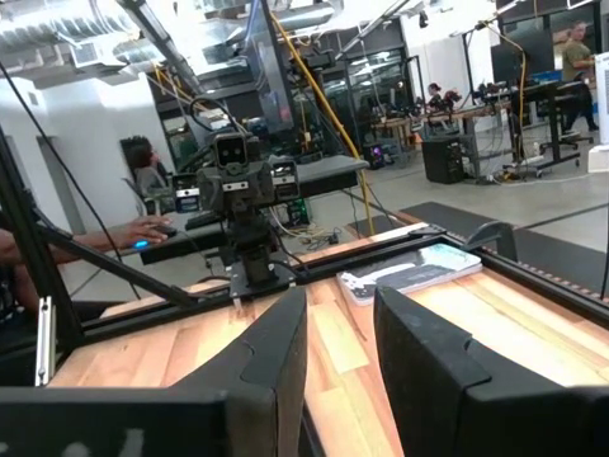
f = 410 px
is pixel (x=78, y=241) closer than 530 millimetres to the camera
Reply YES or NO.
NO
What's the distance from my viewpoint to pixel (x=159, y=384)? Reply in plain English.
Its depth is about 554 millimetres.
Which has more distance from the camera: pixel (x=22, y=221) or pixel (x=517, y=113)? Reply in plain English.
I'd go with pixel (x=517, y=113).
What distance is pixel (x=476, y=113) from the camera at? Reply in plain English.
It's about 4768 millimetres away.
